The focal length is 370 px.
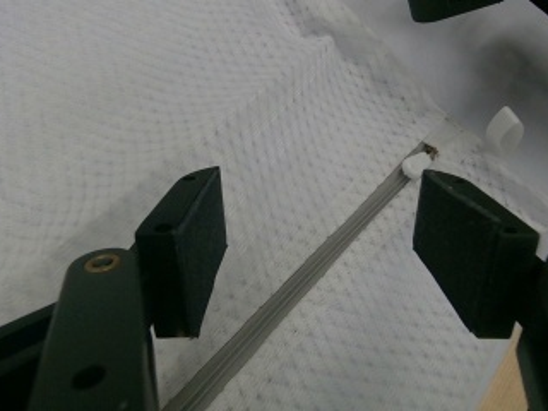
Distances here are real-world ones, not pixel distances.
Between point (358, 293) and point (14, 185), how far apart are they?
0.475 ft

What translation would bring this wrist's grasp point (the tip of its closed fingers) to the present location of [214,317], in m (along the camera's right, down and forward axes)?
(-0.039, 0.041, 0.033)

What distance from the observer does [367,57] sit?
21.5 centimetres

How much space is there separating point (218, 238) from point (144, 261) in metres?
0.033

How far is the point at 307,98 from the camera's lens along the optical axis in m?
0.195

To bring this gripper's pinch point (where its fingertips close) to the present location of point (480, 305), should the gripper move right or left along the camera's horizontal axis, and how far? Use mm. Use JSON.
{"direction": "right", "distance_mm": 30}

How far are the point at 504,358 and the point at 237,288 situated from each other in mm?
124

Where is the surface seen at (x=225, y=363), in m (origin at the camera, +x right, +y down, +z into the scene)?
(-0.018, 0.058, 0.138)

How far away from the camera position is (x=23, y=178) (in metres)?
0.151

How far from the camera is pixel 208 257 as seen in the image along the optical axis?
98 millimetres

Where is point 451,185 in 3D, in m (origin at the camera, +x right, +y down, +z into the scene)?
(0.047, -0.005, 0.096)

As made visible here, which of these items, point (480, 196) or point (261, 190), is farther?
point (261, 190)

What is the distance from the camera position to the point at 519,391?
0.515 ft

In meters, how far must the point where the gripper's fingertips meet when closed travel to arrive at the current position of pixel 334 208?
0.063

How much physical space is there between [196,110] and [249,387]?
0.122 metres

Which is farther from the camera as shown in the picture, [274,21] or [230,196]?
[274,21]

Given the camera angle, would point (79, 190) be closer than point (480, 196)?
No

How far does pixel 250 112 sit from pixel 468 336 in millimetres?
145

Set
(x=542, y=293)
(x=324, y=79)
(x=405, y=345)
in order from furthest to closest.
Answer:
1. (x=324, y=79)
2. (x=405, y=345)
3. (x=542, y=293)

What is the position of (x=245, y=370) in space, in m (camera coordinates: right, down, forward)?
(-0.010, 0.061, 0.138)

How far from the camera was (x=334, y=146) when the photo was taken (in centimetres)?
18.9

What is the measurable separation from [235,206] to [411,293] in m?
0.088

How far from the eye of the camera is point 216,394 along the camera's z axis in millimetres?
134

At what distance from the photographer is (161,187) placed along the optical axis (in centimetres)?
15.9

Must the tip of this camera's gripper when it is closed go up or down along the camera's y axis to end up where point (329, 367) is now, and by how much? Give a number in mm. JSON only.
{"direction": "down", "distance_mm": 61}

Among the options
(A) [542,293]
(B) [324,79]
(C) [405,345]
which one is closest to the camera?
(A) [542,293]

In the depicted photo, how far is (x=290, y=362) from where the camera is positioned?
0.467 feet
